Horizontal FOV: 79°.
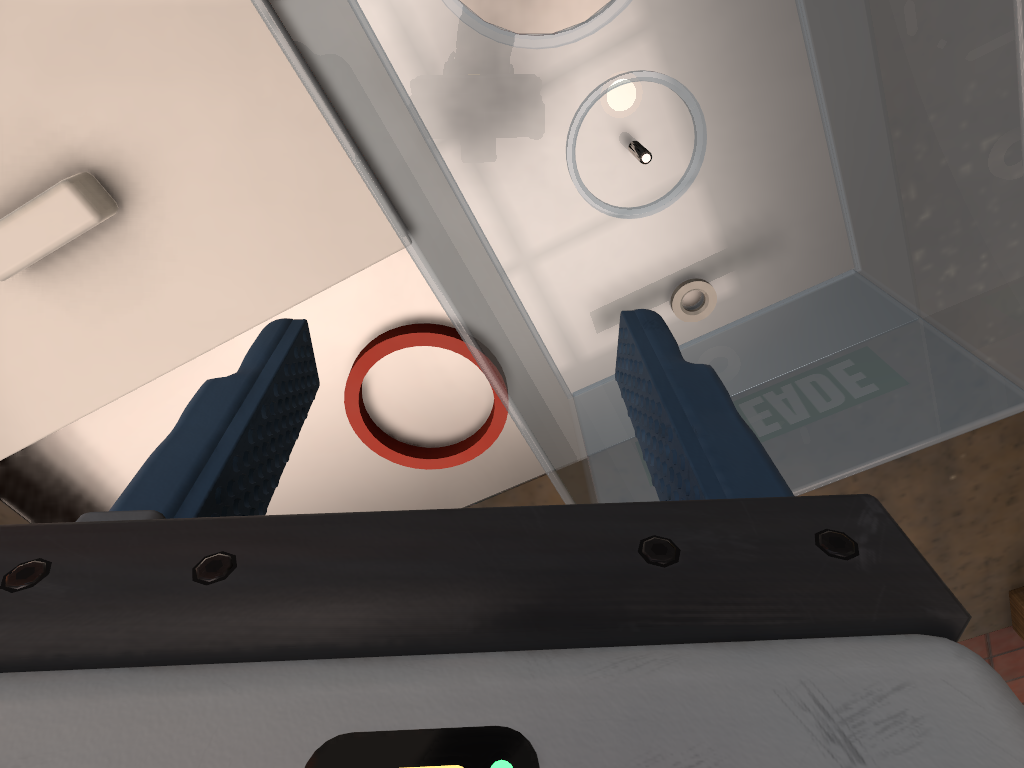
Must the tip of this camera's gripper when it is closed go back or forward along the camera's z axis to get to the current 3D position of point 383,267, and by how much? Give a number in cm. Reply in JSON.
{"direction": "forward", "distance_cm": 17.5}

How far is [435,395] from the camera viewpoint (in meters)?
0.382

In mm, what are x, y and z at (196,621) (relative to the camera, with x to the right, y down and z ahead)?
(-32, 24, 64)

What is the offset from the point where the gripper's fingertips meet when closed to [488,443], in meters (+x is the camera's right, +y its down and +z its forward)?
(-0.003, 0.047, 0.225)

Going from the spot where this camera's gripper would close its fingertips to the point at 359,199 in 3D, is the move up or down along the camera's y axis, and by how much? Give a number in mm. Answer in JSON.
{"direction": "up", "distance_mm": 82}

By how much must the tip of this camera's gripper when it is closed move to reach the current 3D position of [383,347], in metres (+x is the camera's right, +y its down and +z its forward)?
(-0.061, -0.011, 0.187)

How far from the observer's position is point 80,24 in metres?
0.264

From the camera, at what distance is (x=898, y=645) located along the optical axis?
0.060 metres

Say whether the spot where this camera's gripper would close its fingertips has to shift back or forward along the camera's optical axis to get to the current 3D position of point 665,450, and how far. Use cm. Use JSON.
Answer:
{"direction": "back", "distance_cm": 4.5}

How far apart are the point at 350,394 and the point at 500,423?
0.299 ft

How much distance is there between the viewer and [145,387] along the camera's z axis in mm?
371

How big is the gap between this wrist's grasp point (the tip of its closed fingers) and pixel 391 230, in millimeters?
174

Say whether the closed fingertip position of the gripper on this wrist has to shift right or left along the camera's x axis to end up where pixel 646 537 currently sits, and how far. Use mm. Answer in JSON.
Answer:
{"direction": "right", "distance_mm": 28}

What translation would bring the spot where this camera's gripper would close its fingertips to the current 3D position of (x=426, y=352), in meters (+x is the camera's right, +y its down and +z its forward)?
(-0.039, -0.009, 0.203)

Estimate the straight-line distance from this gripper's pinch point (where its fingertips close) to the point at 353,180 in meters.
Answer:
0.178

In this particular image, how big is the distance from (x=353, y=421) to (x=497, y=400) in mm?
88

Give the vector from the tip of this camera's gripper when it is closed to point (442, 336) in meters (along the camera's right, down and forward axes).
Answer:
(-0.027, -0.017, 0.185)

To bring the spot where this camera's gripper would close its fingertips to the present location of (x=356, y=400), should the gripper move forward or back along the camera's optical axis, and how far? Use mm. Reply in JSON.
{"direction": "forward", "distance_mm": 205}

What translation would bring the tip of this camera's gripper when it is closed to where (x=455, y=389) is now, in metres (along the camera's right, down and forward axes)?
(-0.023, 0.013, 0.218)

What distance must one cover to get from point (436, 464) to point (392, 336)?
0.305 ft
